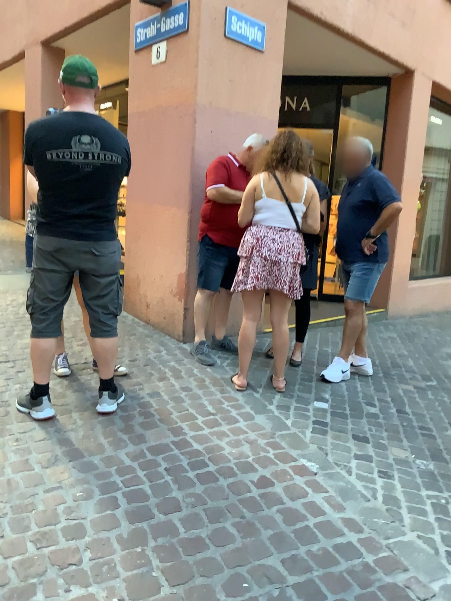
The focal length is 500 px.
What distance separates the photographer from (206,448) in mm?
2332

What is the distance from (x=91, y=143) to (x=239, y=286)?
1219mm

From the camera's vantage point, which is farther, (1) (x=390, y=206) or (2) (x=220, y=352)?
(2) (x=220, y=352)

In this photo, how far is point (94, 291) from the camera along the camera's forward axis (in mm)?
2588

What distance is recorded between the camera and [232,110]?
12.9 ft

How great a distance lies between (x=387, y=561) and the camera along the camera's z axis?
168 centimetres

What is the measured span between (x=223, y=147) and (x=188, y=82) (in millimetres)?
540

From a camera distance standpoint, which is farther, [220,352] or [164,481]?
[220,352]

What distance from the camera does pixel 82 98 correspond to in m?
2.31

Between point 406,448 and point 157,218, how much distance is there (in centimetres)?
257

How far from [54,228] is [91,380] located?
99 centimetres

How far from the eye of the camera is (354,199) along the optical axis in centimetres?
353

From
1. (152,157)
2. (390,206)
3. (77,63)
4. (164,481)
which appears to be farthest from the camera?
(152,157)

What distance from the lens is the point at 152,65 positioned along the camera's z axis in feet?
13.3

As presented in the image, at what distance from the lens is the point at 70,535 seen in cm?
171

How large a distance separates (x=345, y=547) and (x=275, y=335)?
1681mm

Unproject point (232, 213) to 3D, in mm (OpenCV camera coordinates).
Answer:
(56, -565, 3529)

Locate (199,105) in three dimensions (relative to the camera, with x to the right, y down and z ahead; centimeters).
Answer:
(-18, -139, 370)

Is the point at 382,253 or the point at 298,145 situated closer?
the point at 298,145

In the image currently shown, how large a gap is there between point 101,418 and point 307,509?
3.78 feet

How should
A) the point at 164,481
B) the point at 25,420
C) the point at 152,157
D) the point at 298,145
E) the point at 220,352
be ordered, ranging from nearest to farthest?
the point at 164,481
the point at 25,420
the point at 298,145
the point at 220,352
the point at 152,157

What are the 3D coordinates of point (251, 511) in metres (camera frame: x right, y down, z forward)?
(0.10, 0.82, 1.88)

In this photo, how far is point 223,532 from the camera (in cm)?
176
